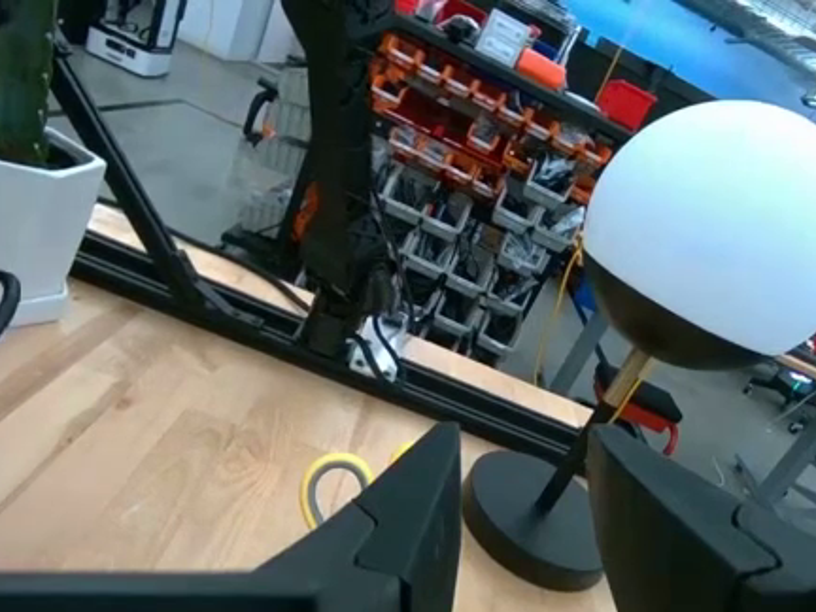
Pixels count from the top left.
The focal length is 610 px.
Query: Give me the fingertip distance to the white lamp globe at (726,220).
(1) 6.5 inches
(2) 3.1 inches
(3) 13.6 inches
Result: 3
